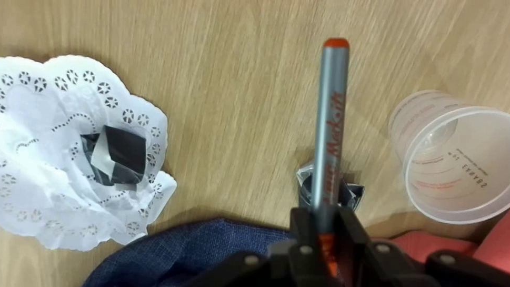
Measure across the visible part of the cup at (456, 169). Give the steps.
Physical size ≈ 9.2 cm
Endpoints: (440, 221), (476, 106)
Size in the image = sqrt((476 - 440)^2 + (221 - 106)^2) = 121 px
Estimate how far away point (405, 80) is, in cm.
36.1
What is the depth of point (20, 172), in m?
0.425
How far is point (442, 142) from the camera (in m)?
0.371
